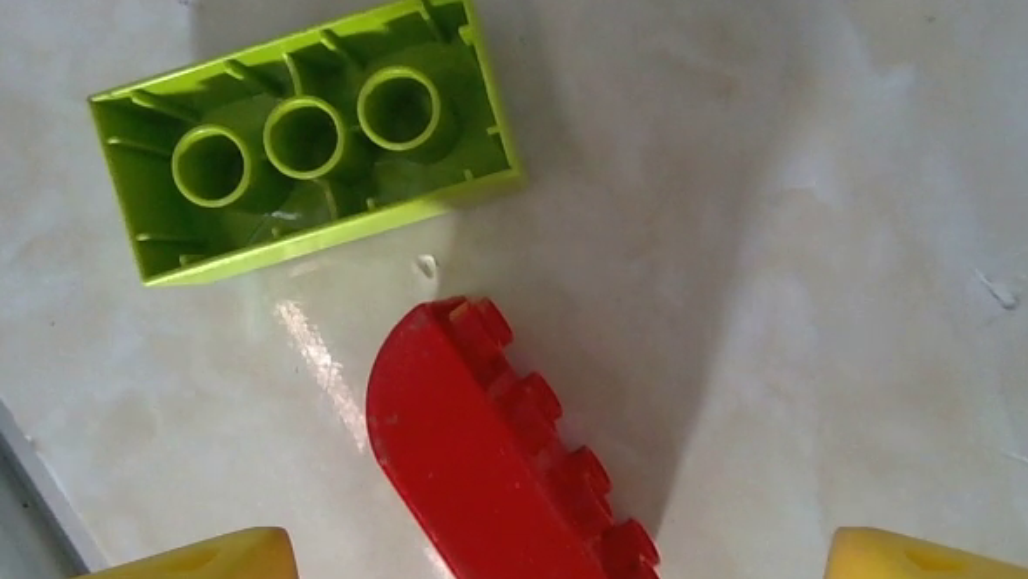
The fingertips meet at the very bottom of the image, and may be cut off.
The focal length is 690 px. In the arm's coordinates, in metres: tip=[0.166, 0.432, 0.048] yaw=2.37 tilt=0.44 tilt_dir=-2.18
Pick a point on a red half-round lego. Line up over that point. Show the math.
Red half-round lego: at (488, 489)
Going straight down, the gripper lands at: (566, 540)
Error right in the picture ~ -0.012 m
Error up in the picture ~ 0.007 m
Picture right, in the arm's axes = (cos(yaw), sin(yaw)) = (cos(2.37), sin(2.37)) = (-0.717, 0.697)
Picture up, in the arm's axes = (-sin(yaw), cos(yaw)) = (-0.697, -0.717)
Move = error right * picture right + error up * picture up = -0.012 * (-0.717, 0.697) + 0.007 * (-0.697, -0.717) = (0.004, -0.013) m
Goal = tip + move = (0.166, 0.432) + (0.004, -0.013) = (0.170, 0.419) m
Distance to move = sqrt(0.004**2 + (-0.013)**2) = 0.014 m
Lined up before moving (within 0.02 m)? 0.014 < 0.02, so yes
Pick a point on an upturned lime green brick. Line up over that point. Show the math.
Upturned lime green brick: at (305, 140)
Going straight down, the gripper lands at: (566, 540)
Error right in the picture ~ -0.045 m
Error up in the picture ~ 0.062 m
Picture right, in the arm's axes = (cos(yaw), sin(yaw)) = (cos(2.37), sin(2.37)) = (-0.717, 0.697)
Picture up, in the arm's axes = (-sin(yaw), cos(yaw)) = (-0.697, -0.717)
Move = error right * picture right + error up * picture up = -0.045 * (-0.717, 0.697) + 0.062 * (-0.697, -0.717) = (-0.011, -0.076) m
Goal = tip + move = (0.166, 0.432) + (-0.011, -0.076) = (0.155, 0.356) m
Distance to move = sqrt((-0.011)**2 + (-0.076)**2) = 0.077 m
Lined up before moving (within 0.02 m)? 0.077 >= 0.02, so no
